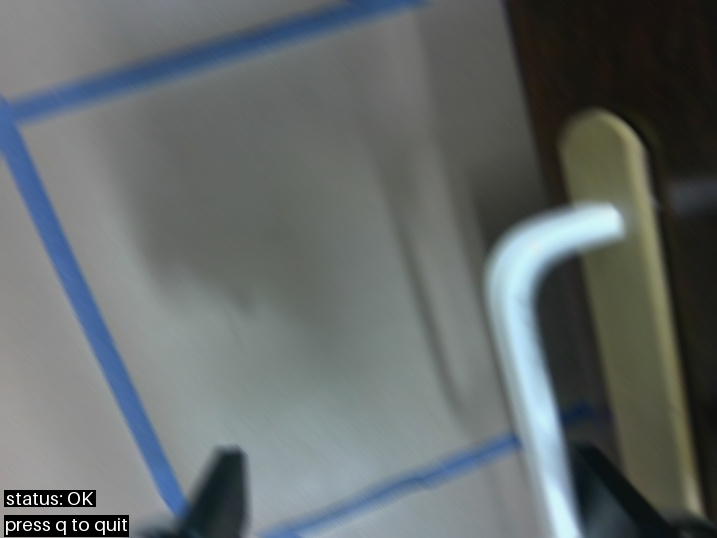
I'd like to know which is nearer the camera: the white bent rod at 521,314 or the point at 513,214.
The white bent rod at 521,314 is closest.

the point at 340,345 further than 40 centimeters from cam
no

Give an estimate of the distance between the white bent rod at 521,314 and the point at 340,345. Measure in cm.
About 13.3 centimeters, straight-line.

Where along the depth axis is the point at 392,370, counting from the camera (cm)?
27.7 centimeters from the camera.

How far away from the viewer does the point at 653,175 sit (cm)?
Looks like 13.7 centimeters.

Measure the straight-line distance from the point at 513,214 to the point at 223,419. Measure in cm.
I get 18.4 centimeters.

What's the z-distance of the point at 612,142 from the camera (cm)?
14.1 centimeters.

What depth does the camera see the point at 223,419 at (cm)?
That's 26.4 centimeters.

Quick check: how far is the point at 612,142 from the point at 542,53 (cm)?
Approximately 3.9 centimeters.

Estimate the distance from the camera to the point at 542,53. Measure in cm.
16.0 centimeters or so.

